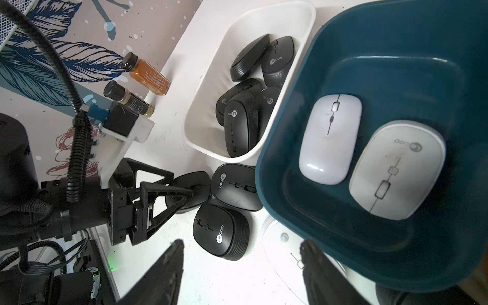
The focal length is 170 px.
In this image, should the gripper shift left or right to widen the gap between itself and the black mouse located at (278, 56)? Answer: left
what's the camera-frame offset from the white mouse located at (333, 125) to the teal bin located at (402, 54) (left/right, up/down, forward/back)? (in centimeters) A rough figure will do. Answer: right 9, then up 8, then forward 0
which side of the image does the white bin located at (288, 18) need to move toward to line up with the gripper? Answer: left
The white bin located at (288, 18) stays where it is. Does the white mouse located at (333, 125) need to move up or down in the image to get there? Answer: up
